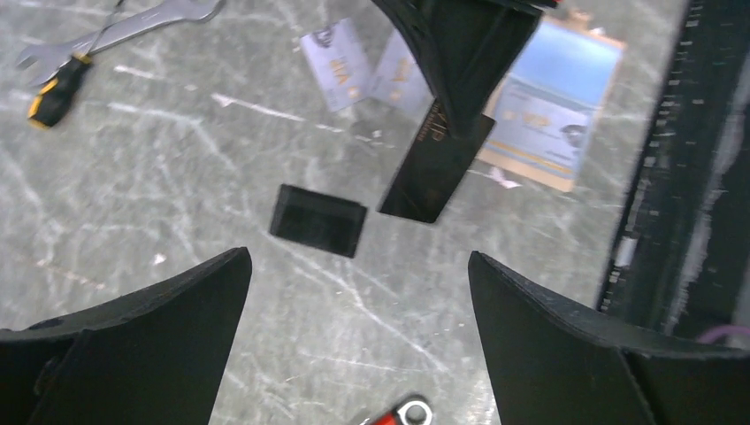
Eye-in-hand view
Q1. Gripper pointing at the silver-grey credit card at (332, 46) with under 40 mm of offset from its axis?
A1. No.

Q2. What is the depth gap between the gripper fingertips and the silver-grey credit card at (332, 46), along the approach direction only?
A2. 30.1 cm in the pointing direction.

